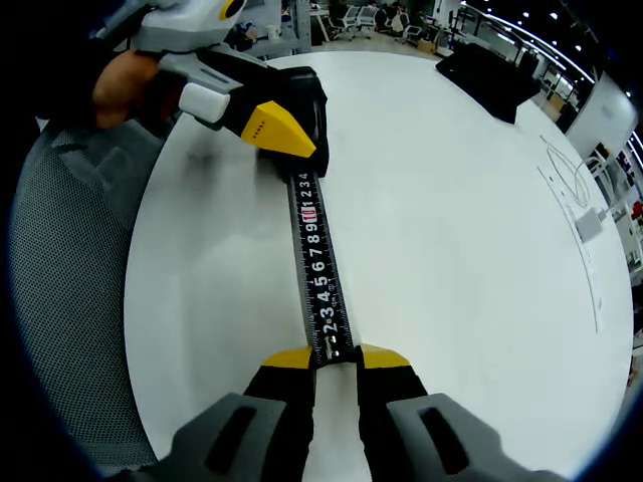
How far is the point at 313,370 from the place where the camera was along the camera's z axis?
0.294 feet

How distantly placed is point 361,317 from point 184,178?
228 mm

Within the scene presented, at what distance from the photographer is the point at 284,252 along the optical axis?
0.153 m

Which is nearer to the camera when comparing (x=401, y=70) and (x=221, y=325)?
(x=221, y=325)

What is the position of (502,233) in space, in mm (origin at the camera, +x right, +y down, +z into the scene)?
(171, -13, 160)

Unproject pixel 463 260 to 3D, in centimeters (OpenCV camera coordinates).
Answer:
(10.9, 1.2, 15.0)

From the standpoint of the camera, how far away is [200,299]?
13.8 cm

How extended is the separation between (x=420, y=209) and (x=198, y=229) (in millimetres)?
194

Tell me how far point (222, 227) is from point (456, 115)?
1.154 feet

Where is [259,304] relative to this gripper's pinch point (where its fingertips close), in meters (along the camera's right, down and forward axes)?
(-0.053, -0.021, 0.012)

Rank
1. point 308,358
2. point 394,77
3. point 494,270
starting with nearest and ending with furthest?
point 308,358 → point 494,270 → point 394,77

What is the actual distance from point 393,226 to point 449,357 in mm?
111

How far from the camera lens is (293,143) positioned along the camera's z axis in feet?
0.422

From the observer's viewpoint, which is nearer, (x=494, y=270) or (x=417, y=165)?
(x=494, y=270)

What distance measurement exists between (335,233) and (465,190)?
0.469ft

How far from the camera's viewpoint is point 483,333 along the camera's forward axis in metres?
0.125

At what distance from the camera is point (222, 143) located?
209mm

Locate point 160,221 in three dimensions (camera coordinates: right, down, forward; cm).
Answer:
(-17.5, -2.6, 16.7)

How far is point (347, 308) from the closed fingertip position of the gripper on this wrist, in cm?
2.4

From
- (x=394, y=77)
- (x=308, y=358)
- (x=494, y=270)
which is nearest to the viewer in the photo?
(x=308, y=358)

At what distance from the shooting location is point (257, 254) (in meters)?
0.153

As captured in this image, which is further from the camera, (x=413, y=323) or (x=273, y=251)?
(x=273, y=251)

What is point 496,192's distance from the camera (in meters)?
0.181

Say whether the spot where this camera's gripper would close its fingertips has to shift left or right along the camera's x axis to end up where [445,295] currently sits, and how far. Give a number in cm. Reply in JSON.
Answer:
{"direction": "right", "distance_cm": 8.2}

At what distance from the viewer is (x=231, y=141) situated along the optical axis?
0.686 feet

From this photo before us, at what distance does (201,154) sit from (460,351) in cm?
32.4

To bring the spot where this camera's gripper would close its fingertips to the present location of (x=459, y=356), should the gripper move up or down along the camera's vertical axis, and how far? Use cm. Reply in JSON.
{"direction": "down", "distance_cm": 2.0}
